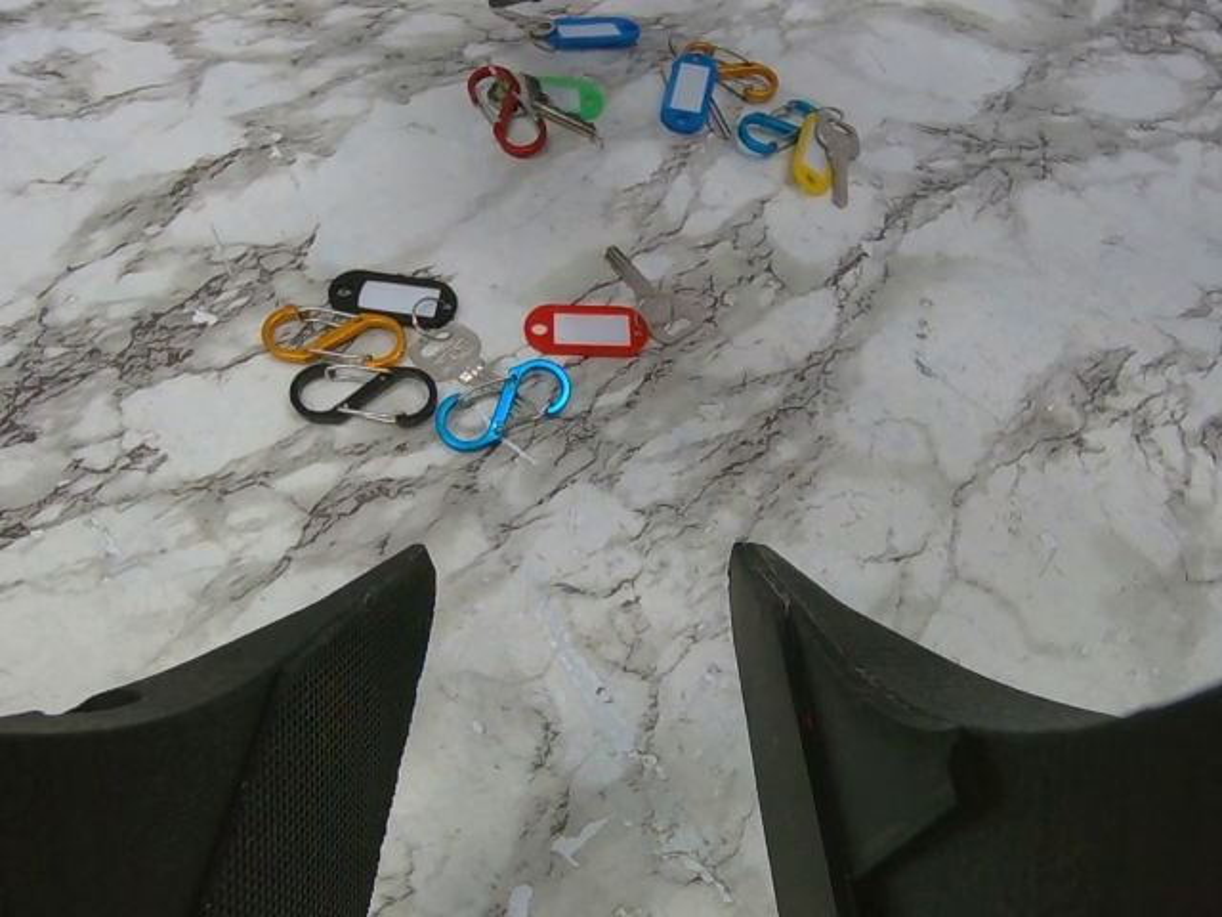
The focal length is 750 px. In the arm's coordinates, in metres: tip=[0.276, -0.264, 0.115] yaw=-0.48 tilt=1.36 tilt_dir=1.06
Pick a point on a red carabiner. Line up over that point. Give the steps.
Red carabiner: at (510, 104)
Spot straight below the gripper: (545, 673)
Gap right in the image ≈ -0.026 m
Gap up in the image ≈ 0.247 m
Image right, in the arm's axes = (cos(yaw), sin(yaw)) = (cos(-0.48), sin(-0.48)) = (0.887, -0.462)
Image up, in the arm's axes = (-sin(yaw), cos(yaw)) = (0.462, 0.887)
Move = gap right × image right + gap up × image up = -0.026 × (0.887, -0.462) + 0.247 × (0.462, 0.887) = (0.091, 0.231) m
Goal = tip + move = (0.276, -0.264) + (0.091, 0.231) = (0.367, -0.033) m
Length of the move = √(0.091² + 0.231²) = 0.248 m
Lined up already (within 0.02 m)? 0.248 ≥ 0.02, so no
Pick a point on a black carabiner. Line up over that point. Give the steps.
Black carabiner: at (388, 377)
Spot straight below the gripper: (545, 673)
Gap right in the image ≈ -0.061 m
Gap up in the image ≈ 0.101 m
Image right, in the arm's axes = (cos(yaw), sin(yaw)) = (cos(-0.48), sin(-0.48)) = (0.887, -0.462)
Image up, in the arm's axes = (-sin(yaw), cos(yaw)) = (0.462, 0.887)
Move = gap right × image right + gap up × image up = -0.061 × (0.887, -0.462) + 0.101 × (0.462, 0.887) = (-0.007, 0.118) m
Goal = tip + move = (0.276, -0.264) + (-0.007, 0.118) = (0.269, -0.146) m
Length of the move = √((-0.007)² + 0.118²) = 0.118 m
Lined up already (within 0.02 m)? 0.118 ≥ 0.02, so no
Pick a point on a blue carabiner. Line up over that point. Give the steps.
Blue carabiner: at (510, 383)
Spot straight below the gripper: (545, 673)
Gap right in the image ≈ -0.017 m
Gap up in the image ≈ 0.102 m
Image right, in the arm's axes = (cos(yaw), sin(yaw)) = (cos(-0.48), sin(-0.48)) = (0.887, -0.462)
Image up, in the arm's axes = (-sin(yaw), cos(yaw)) = (0.462, 0.887)
Move = gap right × image right + gap up × image up = -0.017 × (0.887, -0.462) + 0.102 × (0.462, 0.887) = (0.032, 0.098) m
Goal = tip + move = (0.276, -0.264) + (0.032, 0.098) = (0.308, -0.166) m
Length of the move = √(0.032² + 0.098²) = 0.103 m
Lined up already (within 0.02 m)? 0.103 ≥ 0.02, so no
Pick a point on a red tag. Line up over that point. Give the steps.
Red tag: at (558, 329)
Spot straight below the gripper: (545, 673)
Gap right in the image ≈ 0.000 m
Gap up in the image ≈ 0.131 m
Image right, in the arm's axes = (cos(yaw), sin(yaw)) = (cos(-0.48), sin(-0.48)) = (0.887, -0.462)
Image up, in the arm's axes = (-sin(yaw), cos(yaw)) = (0.462, 0.887)
Move = gap right × image right + gap up × image up = 0.000 × (0.887, -0.462) + 0.131 × (0.462, 0.887) = (0.061, 0.116) m
Goal = tip + move = (0.276, -0.264) + (0.061, 0.116) = (0.337, -0.148) m
Length of the move = √(0.061² + 0.116²) = 0.131 m
Lined up already (within 0.02 m)? 0.131 ≥ 0.02, so no
